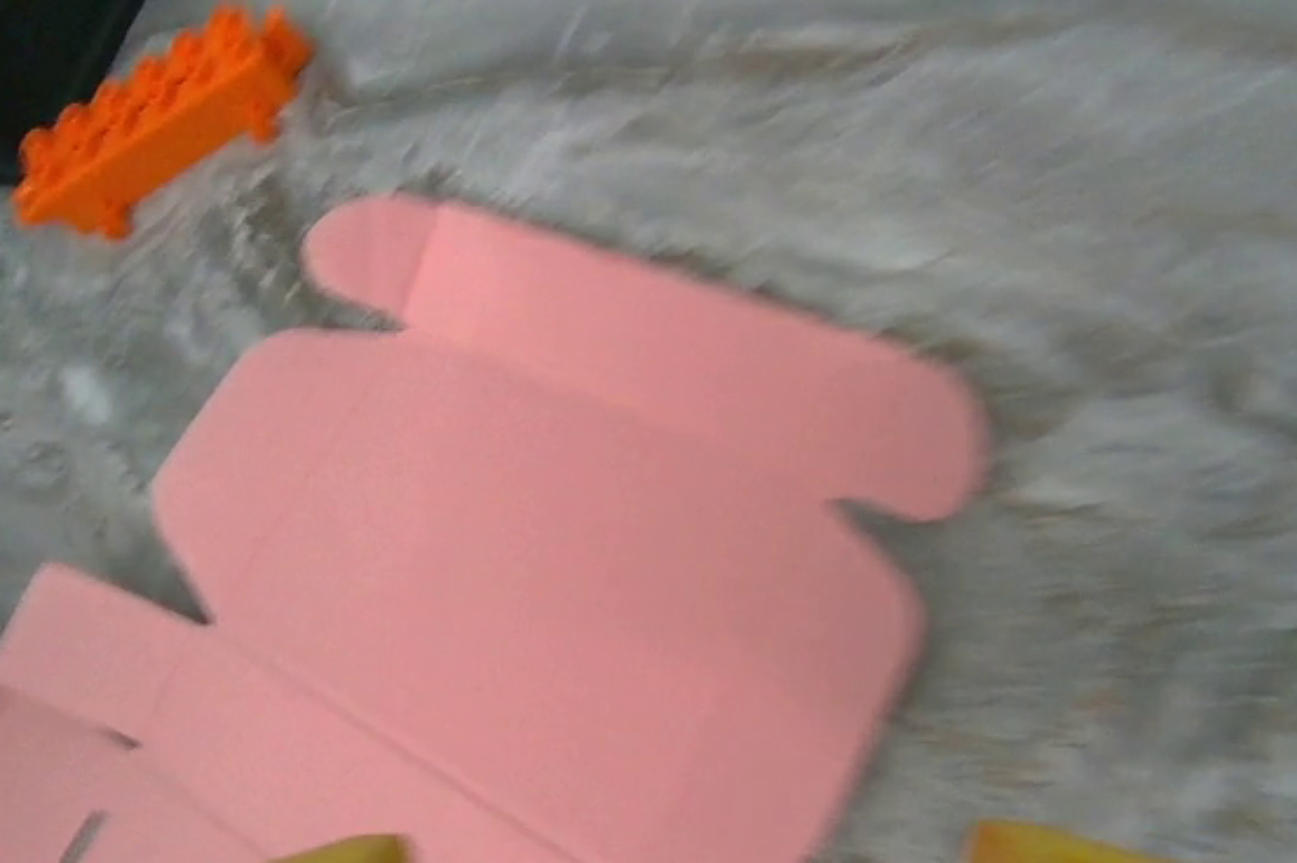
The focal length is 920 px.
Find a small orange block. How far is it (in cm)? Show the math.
Pixel: (226, 78)
Edge pixels: (20, 222), (302, 36)
Apparent size = √((302 − 20)² + (222 − 36)²) = 338 px
Actual size ≈ 12.0 cm
Distance from the camera = focal length × actual size ÷ apparent size = 920 × 12.0 ÷ 338 = 32.7 cm
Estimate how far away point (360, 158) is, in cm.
30.6
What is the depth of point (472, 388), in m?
0.26
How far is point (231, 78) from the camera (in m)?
0.31
